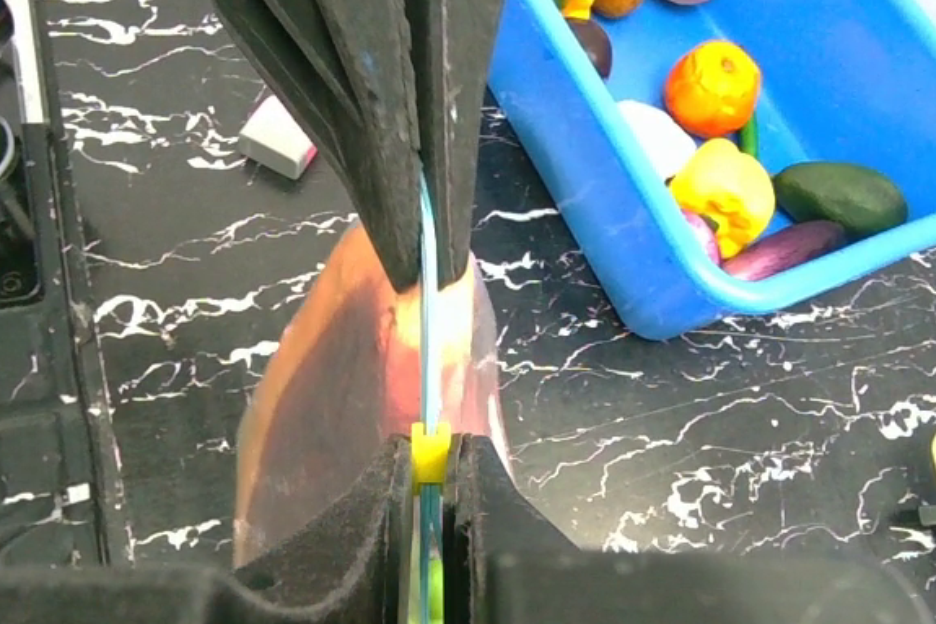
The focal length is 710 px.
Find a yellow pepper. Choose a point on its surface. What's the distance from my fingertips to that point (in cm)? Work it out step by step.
Where the fingertips would meet: pixel (435, 447), depth ≈ 14.9 cm
Yellow pepper: pixel (720, 186), depth ≈ 47.0 cm
Ahead = object depth − fingertip depth = 47.0 − 14.9 = 32.1 cm
Right of the fingertips ≈ 17.2 cm
Down from the fingertips ≈ -13.7 cm
Straight-line distance = √(ahead² + right² + down²) = √(32.1² + 17.2² + (-13.7)²) = 38.9 cm
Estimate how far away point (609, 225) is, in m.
0.444
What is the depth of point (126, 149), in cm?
45.0
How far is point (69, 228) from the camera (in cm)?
42.0
